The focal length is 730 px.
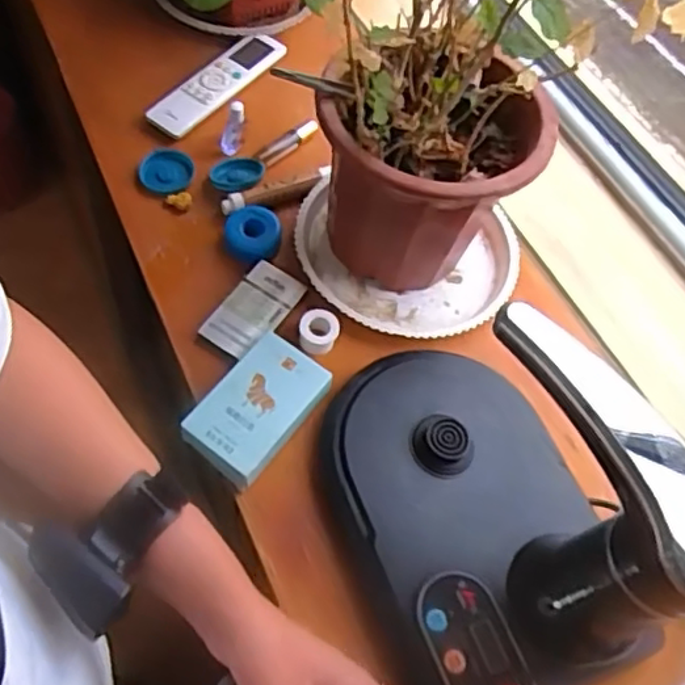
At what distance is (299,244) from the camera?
687mm

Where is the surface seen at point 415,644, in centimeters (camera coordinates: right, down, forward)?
(4.9, 21.0, 53.5)

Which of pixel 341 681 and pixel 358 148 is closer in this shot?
pixel 341 681

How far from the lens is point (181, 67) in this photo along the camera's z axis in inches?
31.25

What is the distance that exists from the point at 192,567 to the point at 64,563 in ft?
0.239

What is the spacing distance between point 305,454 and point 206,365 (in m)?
0.115

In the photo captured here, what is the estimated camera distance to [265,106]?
801mm

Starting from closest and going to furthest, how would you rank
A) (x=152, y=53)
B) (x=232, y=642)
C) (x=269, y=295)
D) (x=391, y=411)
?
(x=232, y=642), (x=391, y=411), (x=269, y=295), (x=152, y=53)

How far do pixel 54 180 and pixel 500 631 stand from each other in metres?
1.455

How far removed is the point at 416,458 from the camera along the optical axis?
0.590 metres

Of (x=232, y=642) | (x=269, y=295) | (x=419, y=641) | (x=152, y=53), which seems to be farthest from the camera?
(x=152, y=53)

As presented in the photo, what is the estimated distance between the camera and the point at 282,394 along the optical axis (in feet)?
1.985

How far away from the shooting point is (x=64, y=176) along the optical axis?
1.619 m

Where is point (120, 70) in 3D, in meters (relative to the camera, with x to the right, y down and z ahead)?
(-0.249, -0.305, 0.783)

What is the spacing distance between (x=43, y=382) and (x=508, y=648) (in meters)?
0.357

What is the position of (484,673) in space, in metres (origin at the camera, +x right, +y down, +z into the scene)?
(0.093, 0.220, 0.518)

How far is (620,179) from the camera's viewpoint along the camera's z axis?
0.780m

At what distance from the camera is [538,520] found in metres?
0.579

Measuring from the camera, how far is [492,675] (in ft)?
1.696

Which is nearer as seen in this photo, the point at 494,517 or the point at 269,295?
the point at 494,517

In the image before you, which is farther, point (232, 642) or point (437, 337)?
point (437, 337)

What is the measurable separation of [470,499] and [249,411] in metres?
0.184

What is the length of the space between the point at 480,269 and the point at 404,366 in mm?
151
